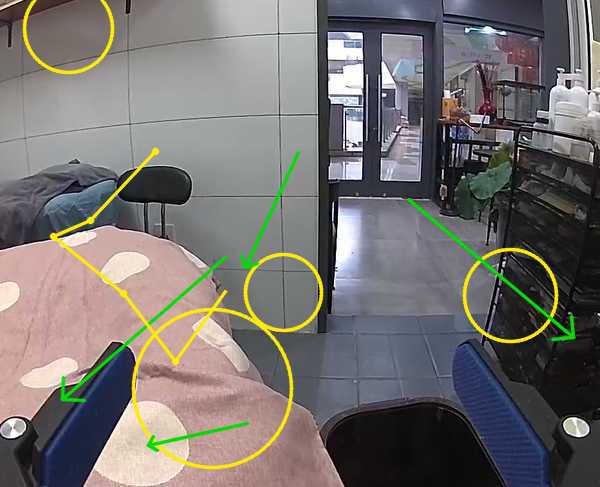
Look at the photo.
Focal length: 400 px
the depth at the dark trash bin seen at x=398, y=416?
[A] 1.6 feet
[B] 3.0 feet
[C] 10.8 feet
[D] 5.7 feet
A
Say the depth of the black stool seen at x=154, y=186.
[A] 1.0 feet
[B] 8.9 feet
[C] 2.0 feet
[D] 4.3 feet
D
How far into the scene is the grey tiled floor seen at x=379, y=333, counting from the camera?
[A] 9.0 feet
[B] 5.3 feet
B
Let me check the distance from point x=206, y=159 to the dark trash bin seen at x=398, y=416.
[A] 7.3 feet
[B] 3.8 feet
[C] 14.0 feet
B
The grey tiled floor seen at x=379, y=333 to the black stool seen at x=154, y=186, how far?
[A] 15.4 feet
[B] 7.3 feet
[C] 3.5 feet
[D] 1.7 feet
C
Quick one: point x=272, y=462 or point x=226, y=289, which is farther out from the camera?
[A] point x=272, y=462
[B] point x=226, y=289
B
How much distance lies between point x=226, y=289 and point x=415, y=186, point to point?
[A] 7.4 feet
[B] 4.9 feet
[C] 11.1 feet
C
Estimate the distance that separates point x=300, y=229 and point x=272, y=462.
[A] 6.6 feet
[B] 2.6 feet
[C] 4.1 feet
C
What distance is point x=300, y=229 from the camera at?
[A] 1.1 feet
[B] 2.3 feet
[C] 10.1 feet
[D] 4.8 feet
D
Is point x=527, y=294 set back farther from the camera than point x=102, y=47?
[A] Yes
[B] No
B
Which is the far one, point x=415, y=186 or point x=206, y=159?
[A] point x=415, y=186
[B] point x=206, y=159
A
